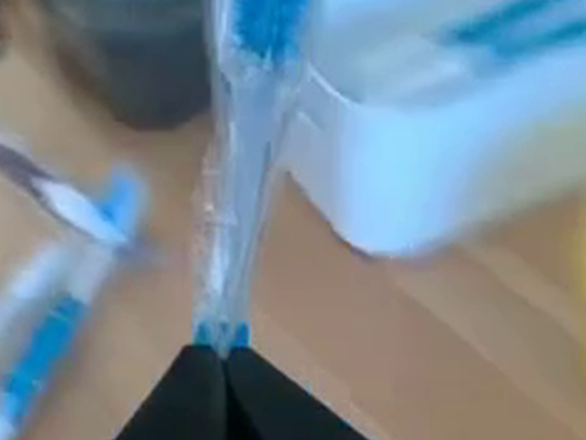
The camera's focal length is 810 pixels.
From the camera, how far is the surface at [562, 314], in millimetres? Tell me briefly.
Its depth is about 321 mm.
Say whether the surface at [85, 207] sits closer to the lens than the surface at [18, 108] does.
Yes
How far off is the surface at [50, 398] from whoever took this picture, in millimetres? Tell me briefly.
I'd say 295 mm.
Which is the more distant of the surface at [73, 48] and the surface at [527, 180]? Tell me briefly.
The surface at [73, 48] is further away.
Not the pixel distance, the real one: how far is the surface at [18, 108] from the surface at [50, 398], in millimetres? Tell me briefly.
My estimate is 200 mm.
